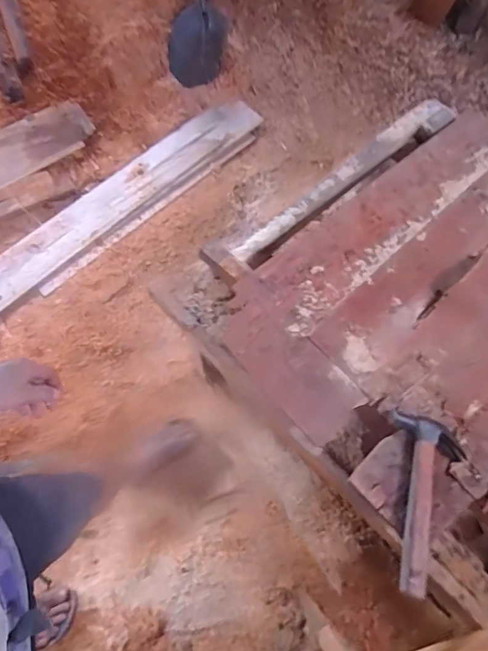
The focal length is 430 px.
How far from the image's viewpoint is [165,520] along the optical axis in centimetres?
122.3

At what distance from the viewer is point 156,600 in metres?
1.15

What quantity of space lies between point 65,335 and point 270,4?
70.85 inches

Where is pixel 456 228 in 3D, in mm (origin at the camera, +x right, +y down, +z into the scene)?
(507, -249, 1120)

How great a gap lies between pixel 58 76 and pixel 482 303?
5.358 ft

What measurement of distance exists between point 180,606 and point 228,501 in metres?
0.26

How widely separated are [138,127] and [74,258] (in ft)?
2.18

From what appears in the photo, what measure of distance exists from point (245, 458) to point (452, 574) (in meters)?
0.52

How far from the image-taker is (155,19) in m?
1.58

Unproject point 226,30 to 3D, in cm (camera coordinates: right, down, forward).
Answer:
(-8.0, -131.9, 177.5)

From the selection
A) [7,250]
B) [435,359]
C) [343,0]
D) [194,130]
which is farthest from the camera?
[343,0]

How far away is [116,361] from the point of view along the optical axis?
1.37 meters

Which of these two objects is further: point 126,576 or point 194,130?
point 194,130

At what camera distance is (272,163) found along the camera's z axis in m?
1.80

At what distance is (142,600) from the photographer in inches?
45.17

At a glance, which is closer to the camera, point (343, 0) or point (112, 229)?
point (112, 229)

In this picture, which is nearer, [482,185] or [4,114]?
[482,185]

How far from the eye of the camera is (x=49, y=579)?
1.14m

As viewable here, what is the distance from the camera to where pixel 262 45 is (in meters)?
1.94

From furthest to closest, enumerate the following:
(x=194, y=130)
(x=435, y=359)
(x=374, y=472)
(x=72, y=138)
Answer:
1. (x=194, y=130)
2. (x=72, y=138)
3. (x=435, y=359)
4. (x=374, y=472)

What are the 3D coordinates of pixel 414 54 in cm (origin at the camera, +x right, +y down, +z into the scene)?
(91.3, -149.2, 234.5)

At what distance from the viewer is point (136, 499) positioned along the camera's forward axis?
1.23 m

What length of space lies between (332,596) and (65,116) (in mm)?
1724
